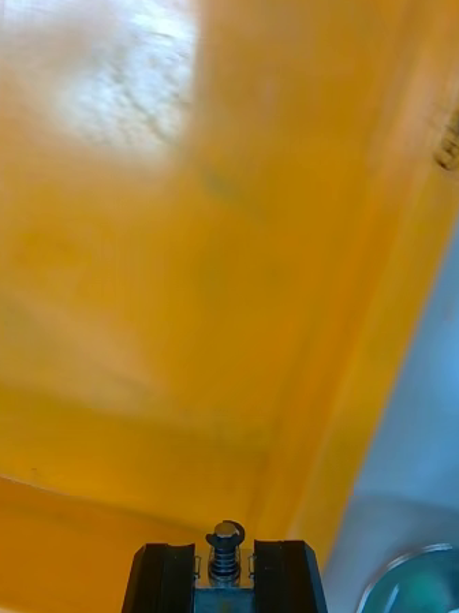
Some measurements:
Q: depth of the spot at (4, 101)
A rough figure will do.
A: 21 centimetres
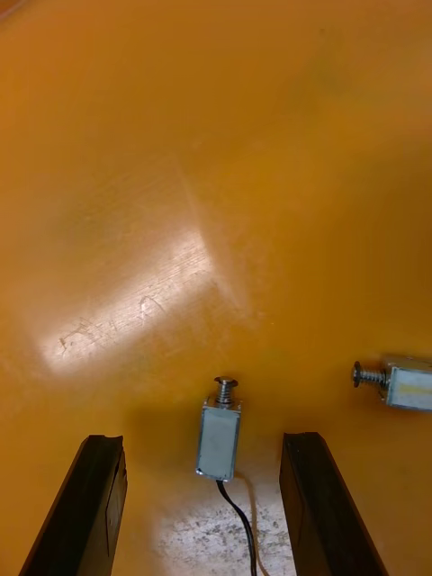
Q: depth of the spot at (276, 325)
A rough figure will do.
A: 10 centimetres
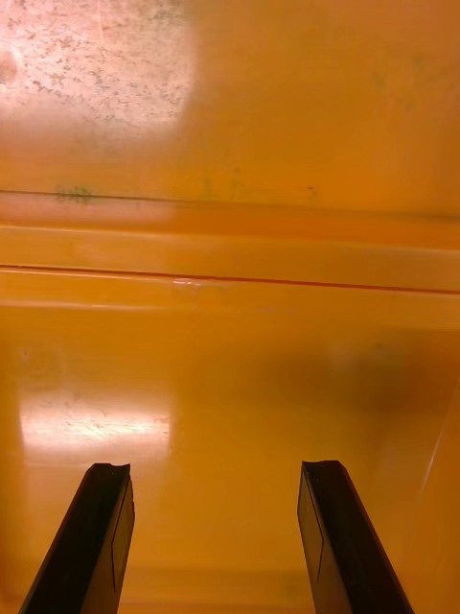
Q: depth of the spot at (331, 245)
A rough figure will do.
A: 13 centimetres
